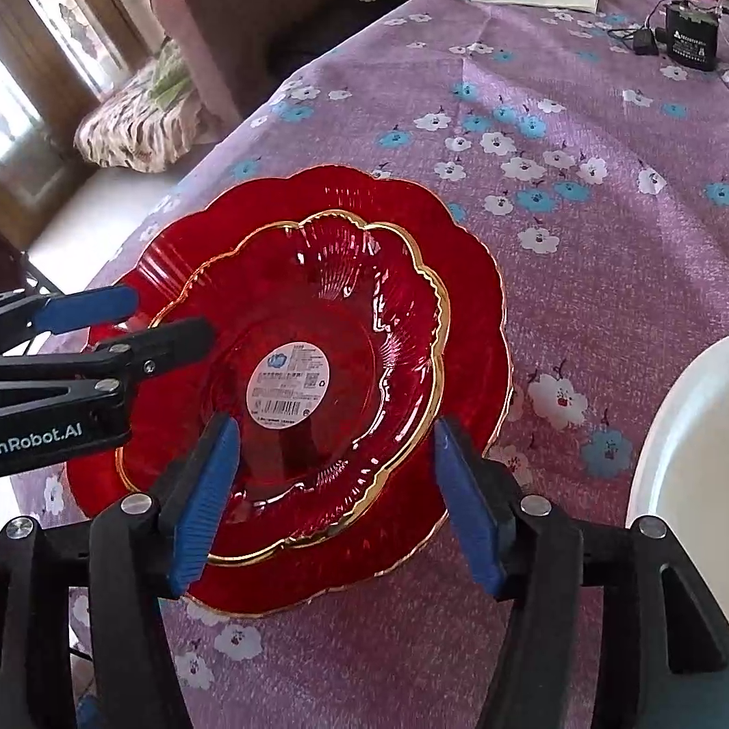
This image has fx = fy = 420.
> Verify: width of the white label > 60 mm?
No.
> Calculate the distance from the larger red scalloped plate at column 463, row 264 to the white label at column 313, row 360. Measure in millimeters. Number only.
80
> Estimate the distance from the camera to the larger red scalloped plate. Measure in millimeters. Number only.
152
